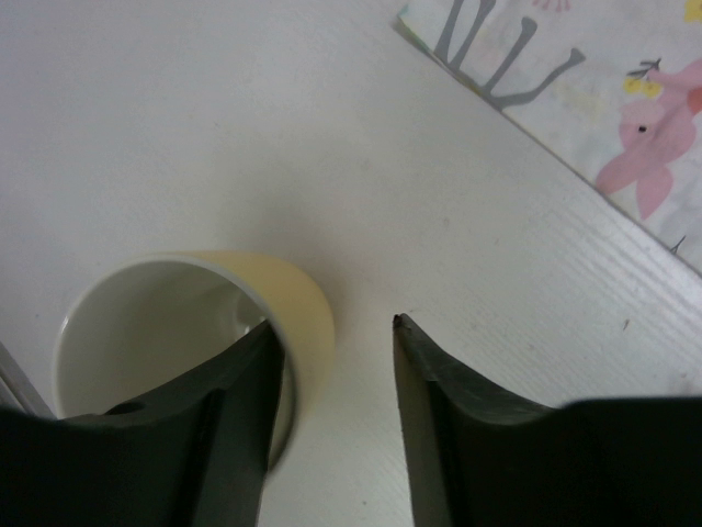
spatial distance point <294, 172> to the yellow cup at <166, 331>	0.10 m.
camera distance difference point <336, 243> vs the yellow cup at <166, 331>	0.05 m.
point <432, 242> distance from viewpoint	0.21 m.
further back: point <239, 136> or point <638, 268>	Point <239, 136>.
